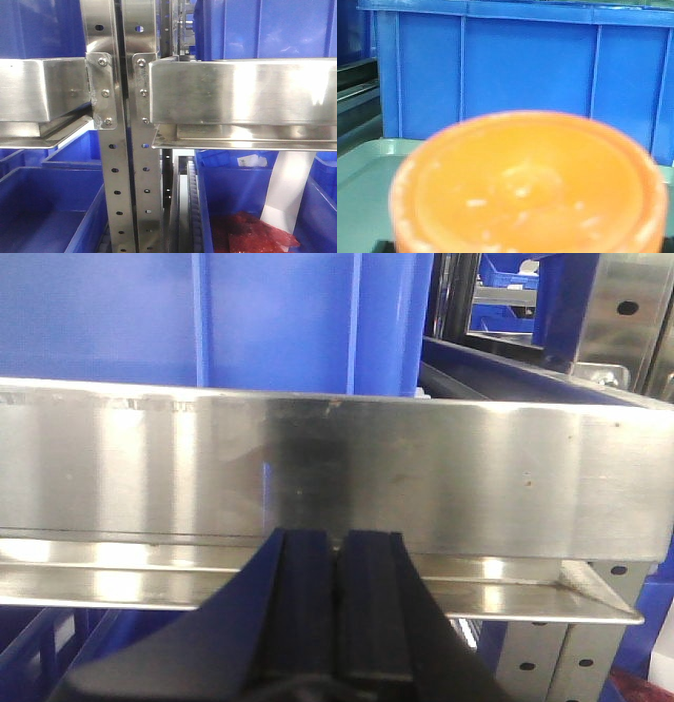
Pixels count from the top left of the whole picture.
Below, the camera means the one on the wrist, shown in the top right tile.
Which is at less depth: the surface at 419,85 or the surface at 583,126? Looks like the surface at 583,126.
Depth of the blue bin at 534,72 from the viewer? About 20.3in from the camera.
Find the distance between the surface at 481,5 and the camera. I'd estimate 19.5in.
